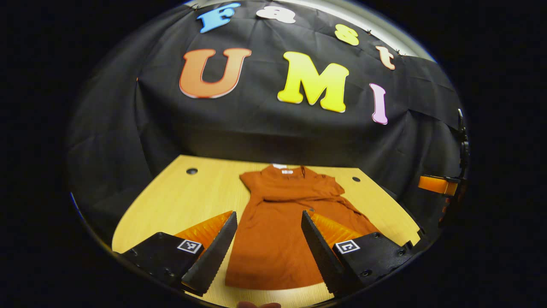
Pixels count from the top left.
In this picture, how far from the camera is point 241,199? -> 15.9 inches
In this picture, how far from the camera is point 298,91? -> 19.8 inches
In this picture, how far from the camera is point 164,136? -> 20.9 inches
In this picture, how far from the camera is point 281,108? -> 20.8 inches
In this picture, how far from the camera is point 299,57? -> 17.0 inches
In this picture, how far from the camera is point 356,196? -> 19.1 inches
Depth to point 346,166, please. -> 29.5 inches
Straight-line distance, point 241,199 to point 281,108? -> 16.7 inches
